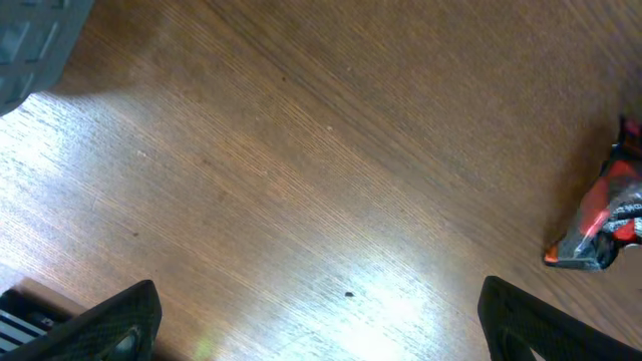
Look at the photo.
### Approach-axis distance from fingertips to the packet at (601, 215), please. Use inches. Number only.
6.0

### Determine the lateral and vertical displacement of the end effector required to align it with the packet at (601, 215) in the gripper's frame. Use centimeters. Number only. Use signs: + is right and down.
+22.6, +6.7

